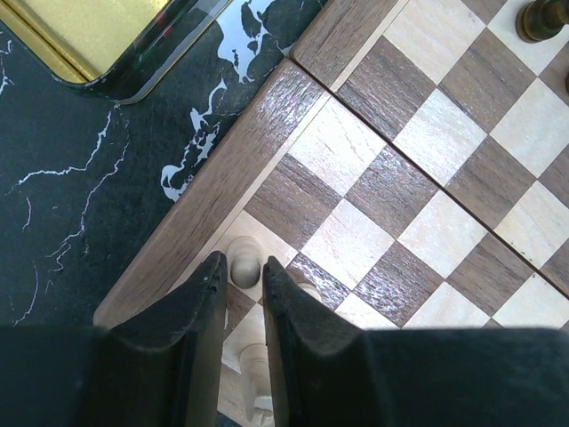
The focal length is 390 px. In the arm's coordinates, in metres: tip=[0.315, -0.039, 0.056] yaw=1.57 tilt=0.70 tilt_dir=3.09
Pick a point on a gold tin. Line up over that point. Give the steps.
Gold tin: at (108, 44)
Spot straight below the gripper: (243, 262)
Gap right in the image ~ -0.043 m
Gap up in the image ~ 0.077 m
Image right, in the arm's axes = (cos(yaw), sin(yaw)) = (cos(1.57), sin(1.57)) = (0.001, 1.000)
Image up, in the arm's axes = (-sin(yaw), cos(yaw)) = (-1.000, 0.001)
Move = gap right * image right + gap up * image up = -0.043 * (0.001, 1.000) + 0.077 * (-1.000, 0.001) = (-0.077, -0.043) m
Target = tip + move = (0.315, -0.039) + (-0.077, -0.043) = (0.238, -0.082) m
Distance to move = sqrt((-0.077)**2 + (-0.043)**2) = 0.088 m
Lined up to begin with (within 0.02 m)? 0.088 >= 0.02, so no
